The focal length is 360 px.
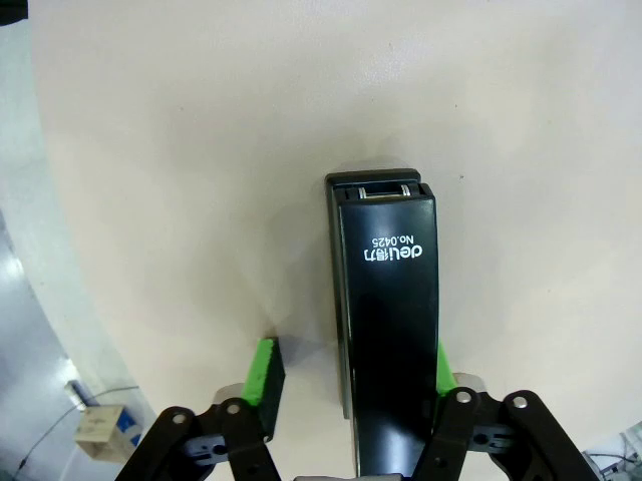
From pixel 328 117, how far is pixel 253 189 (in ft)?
0.125

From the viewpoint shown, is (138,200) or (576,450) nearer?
(576,450)

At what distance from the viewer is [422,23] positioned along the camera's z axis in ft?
0.357

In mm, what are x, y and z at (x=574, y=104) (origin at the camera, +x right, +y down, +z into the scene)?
(103, -58, 115)

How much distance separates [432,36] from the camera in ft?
0.361

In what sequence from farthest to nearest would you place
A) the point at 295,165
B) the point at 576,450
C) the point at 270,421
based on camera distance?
the point at 295,165 → the point at 270,421 → the point at 576,450

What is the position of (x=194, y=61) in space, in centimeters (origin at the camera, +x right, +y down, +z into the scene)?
(-4.6, -6.7, 11.5)

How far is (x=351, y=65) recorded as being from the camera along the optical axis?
0.116 m

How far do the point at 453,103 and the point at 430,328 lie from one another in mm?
79

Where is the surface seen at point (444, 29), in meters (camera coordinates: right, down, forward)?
(0.044, -0.077, 0.109)

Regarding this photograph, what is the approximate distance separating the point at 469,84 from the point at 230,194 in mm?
98

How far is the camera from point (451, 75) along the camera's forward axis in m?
0.115

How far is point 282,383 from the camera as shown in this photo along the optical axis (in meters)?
0.138

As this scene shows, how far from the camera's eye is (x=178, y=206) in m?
0.135

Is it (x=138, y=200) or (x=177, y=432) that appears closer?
(x=177, y=432)

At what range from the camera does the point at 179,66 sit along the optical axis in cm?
11.6

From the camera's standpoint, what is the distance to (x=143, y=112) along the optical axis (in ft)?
0.399

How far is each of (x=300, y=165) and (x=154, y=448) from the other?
0.103 m

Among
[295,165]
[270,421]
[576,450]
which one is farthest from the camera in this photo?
[295,165]

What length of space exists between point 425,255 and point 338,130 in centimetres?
5.7

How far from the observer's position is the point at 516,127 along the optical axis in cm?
12.0

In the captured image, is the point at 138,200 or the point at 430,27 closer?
the point at 430,27

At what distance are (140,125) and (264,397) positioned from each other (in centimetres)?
10.8
